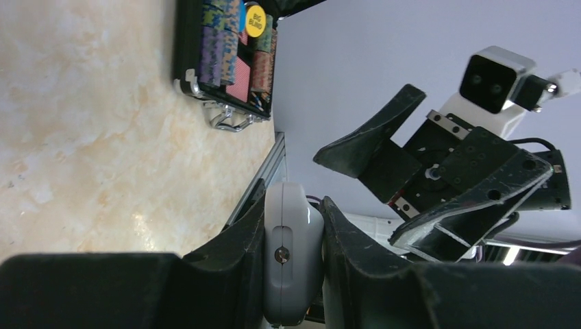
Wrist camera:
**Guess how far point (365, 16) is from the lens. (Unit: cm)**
65.6

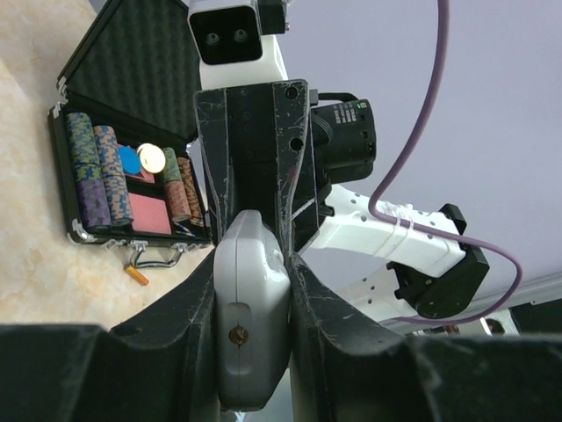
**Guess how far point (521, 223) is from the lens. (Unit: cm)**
78.9

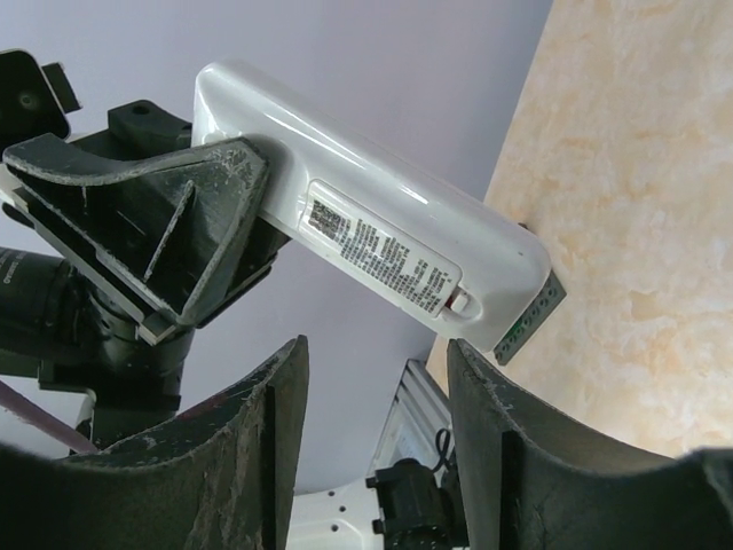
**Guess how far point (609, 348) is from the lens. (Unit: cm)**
45.8

